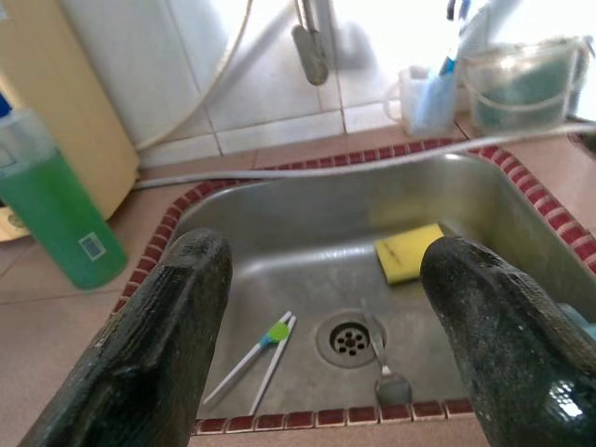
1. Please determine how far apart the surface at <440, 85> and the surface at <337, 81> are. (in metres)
0.138 m
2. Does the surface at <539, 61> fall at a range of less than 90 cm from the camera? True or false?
True
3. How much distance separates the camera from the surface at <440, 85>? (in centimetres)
44.3 cm
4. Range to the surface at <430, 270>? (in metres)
0.100 m
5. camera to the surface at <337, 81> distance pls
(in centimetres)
51.0 cm
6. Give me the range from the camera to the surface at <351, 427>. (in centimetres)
22.5 cm
